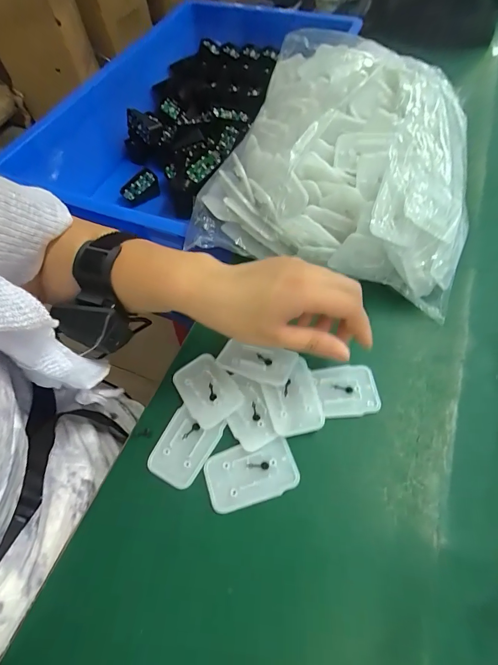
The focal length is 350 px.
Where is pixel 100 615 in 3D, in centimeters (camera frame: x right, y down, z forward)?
(-14.7, 28.0, 34.2)

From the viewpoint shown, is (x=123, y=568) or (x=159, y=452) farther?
(x=123, y=568)

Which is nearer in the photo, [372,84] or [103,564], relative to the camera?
[372,84]

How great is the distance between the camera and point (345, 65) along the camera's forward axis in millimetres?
374

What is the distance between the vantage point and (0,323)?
17.6 cm

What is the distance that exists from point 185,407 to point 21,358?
0.134 metres

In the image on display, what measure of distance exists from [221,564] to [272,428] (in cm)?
20.7

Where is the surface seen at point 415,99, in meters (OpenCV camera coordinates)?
(0.152, -0.212, 0.314)

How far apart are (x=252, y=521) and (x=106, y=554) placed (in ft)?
0.531

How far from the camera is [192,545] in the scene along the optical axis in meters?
0.387

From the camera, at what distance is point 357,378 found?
29.9cm

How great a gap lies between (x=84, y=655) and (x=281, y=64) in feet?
2.179

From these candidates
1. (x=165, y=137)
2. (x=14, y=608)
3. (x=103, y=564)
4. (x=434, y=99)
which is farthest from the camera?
(x=165, y=137)

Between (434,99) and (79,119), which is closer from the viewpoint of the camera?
(434,99)

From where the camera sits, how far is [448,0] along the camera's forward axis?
60.3 cm

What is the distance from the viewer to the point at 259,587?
14.49 inches

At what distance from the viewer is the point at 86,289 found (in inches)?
11.27

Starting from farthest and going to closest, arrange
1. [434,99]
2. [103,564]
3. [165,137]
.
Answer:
[165,137] → [103,564] → [434,99]

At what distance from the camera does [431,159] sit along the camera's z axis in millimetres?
289

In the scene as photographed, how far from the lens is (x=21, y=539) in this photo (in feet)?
0.778

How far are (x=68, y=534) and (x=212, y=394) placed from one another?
5.99 inches

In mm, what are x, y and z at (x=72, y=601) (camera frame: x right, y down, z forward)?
(-175, 267, 343)

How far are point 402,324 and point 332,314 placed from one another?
0.132 m
